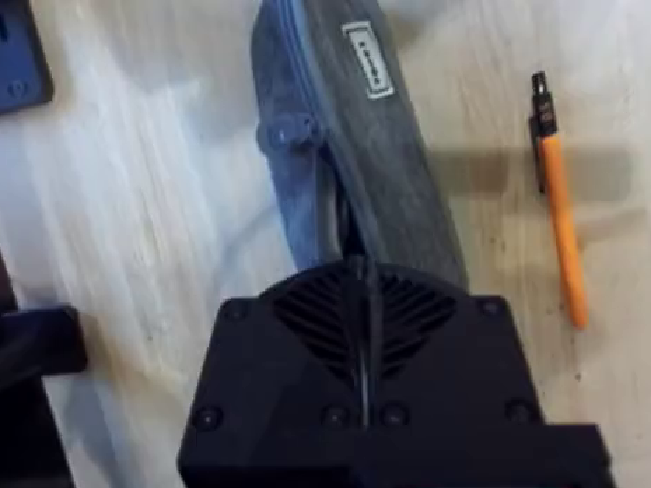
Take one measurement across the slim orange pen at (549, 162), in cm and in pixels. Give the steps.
True span ~ 14.9 cm
Edges: (534, 72), (577, 327)
Apparent span = sqrt((577 - 534)**2 + (327 - 72)**2) = 259 px
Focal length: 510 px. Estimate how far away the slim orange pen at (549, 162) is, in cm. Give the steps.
Distance from the camera = focal length * true span / apparent span = 510 * 14.9 / 259 = 29.3 cm
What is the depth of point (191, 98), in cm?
30.9
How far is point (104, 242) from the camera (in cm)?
33.3
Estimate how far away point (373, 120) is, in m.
0.23
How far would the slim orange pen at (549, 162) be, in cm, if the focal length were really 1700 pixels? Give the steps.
Distance from the camera = focal length * true span / apparent span = 1700 * 14.9 / 259 = 97.8 cm
